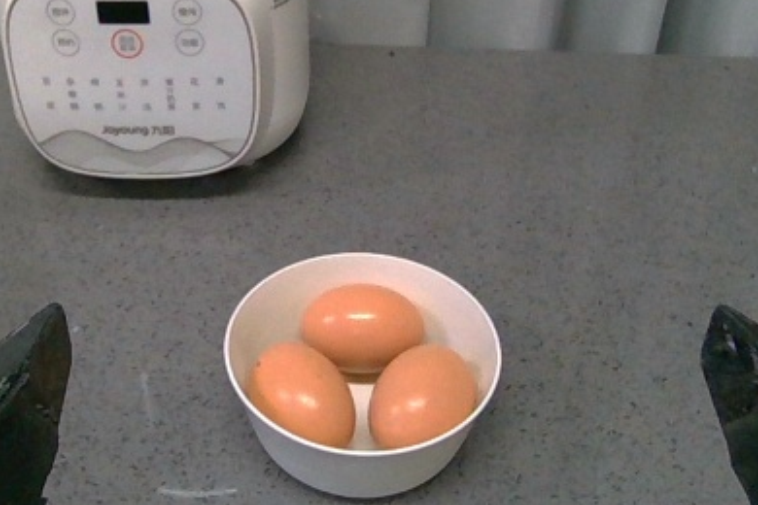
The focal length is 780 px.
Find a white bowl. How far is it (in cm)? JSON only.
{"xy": [360, 471], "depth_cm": 30.1}
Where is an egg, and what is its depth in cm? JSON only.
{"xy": [296, 385], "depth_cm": 32.0}
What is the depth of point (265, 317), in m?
0.364
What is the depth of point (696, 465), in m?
0.334
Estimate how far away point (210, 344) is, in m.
0.400
